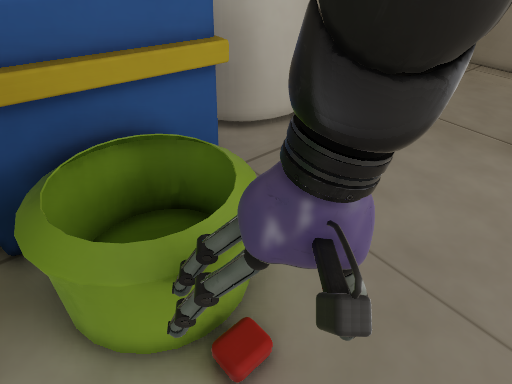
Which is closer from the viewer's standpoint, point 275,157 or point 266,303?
point 266,303

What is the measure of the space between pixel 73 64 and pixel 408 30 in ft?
1.296

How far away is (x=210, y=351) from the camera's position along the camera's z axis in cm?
38.8

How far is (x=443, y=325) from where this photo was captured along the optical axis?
425 millimetres

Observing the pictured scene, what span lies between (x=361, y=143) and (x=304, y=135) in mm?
30

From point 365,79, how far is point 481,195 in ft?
2.143

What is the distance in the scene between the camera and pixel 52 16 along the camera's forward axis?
375mm

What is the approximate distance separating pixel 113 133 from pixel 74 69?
0.369 ft

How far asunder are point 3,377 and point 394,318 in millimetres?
463

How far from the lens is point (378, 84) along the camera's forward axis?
14.3 centimetres

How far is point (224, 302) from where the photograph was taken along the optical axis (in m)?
0.397

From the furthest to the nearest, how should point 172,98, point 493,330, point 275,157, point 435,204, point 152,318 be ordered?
point 275,157 → point 435,204 → point 172,98 → point 493,330 → point 152,318

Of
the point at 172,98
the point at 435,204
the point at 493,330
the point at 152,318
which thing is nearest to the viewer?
the point at 152,318

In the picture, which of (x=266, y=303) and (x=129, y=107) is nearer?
(x=266, y=303)

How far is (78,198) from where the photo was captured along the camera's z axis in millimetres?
466

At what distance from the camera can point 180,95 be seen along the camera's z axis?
530mm

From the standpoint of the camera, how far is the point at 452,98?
3.543ft

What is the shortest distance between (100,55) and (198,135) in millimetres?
211

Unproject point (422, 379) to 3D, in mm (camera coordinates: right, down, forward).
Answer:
(188, 211, 371)

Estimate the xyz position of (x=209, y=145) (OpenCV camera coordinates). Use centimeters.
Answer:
(-7.1, -7.1, 49.9)

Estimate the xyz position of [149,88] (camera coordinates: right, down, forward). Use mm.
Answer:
(-159, -154, 490)

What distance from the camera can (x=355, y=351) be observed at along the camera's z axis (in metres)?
0.394

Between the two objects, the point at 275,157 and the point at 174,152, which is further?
the point at 275,157
